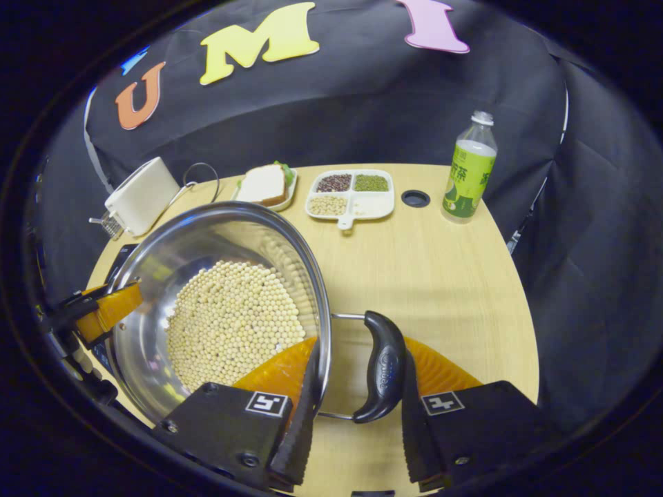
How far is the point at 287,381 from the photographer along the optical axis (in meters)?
0.08

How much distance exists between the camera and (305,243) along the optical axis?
14.6 cm

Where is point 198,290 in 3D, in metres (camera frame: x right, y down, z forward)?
(-0.153, 0.053, 0.217)

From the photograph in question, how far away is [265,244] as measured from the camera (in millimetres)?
199

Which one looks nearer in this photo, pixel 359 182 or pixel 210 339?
pixel 210 339

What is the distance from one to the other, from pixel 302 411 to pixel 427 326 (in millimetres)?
221

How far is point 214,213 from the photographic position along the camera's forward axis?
0.20 meters

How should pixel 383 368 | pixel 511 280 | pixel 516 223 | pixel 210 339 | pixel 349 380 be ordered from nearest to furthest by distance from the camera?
pixel 383 368, pixel 210 339, pixel 349 380, pixel 511 280, pixel 516 223

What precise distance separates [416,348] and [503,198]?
769 millimetres

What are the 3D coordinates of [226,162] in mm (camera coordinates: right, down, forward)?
(-351, -318, 619)

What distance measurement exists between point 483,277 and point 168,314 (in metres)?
0.42

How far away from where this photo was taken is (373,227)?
1.170 feet

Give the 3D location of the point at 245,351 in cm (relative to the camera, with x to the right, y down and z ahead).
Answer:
(-7.9, 10.3, 16.9)

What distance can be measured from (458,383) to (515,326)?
0.23 metres

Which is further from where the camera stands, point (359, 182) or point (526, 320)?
point (359, 182)

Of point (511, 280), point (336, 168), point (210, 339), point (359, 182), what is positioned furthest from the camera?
point (336, 168)

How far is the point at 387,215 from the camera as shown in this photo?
0.37 m

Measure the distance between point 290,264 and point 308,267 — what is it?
4.5 centimetres

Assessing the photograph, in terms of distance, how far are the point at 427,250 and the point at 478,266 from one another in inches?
3.30

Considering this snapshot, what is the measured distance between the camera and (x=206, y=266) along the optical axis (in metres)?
0.23

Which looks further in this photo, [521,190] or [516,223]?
[516,223]

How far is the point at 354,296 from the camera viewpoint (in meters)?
0.28

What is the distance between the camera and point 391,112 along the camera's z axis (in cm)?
46.6
